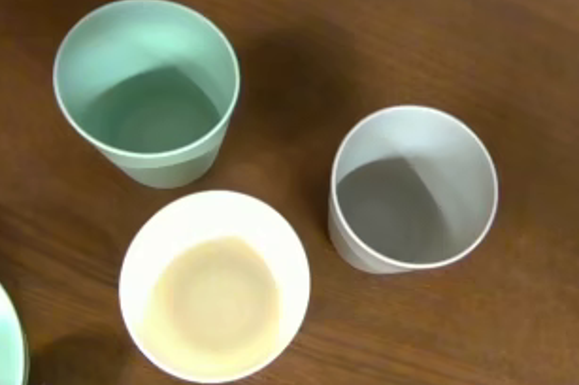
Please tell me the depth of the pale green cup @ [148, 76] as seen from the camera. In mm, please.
The camera is 325 mm from the pale green cup @ [148, 76].
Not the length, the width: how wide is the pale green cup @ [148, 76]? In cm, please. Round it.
roughly 8 cm
